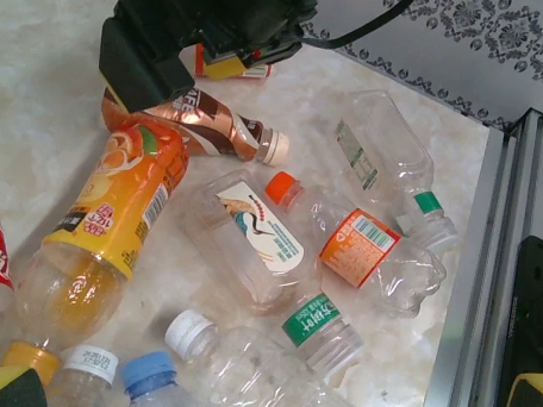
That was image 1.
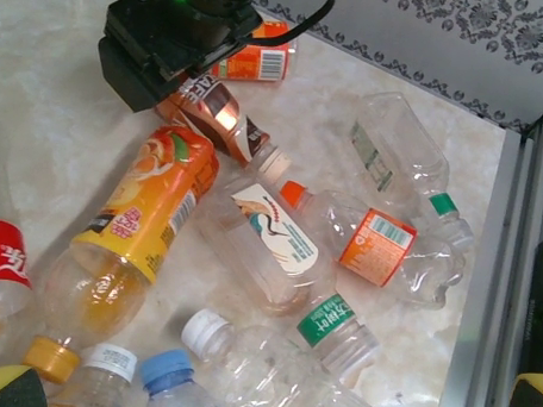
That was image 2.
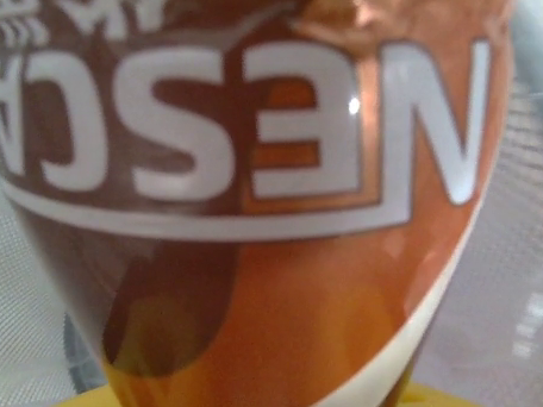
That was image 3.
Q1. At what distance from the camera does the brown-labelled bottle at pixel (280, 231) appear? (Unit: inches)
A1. That's 1.9 in.

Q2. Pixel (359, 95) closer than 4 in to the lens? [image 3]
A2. yes

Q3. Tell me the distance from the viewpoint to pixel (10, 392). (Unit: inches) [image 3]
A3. The depth is 10.4 in.

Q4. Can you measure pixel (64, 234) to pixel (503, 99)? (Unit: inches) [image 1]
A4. Roughly 21.6 in in a straight line.

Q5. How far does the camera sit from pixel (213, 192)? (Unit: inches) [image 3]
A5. Pixel (213, 192) sits about 1.9 in away.

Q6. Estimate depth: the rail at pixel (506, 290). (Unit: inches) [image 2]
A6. Roughly 16.6 in.

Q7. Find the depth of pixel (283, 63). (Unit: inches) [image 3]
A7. Somewhere near 1.8 in.

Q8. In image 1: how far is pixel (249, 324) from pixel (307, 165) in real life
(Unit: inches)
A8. The distance is about 6.9 in.

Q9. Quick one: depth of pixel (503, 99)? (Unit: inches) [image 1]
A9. Roughly 23.8 in.

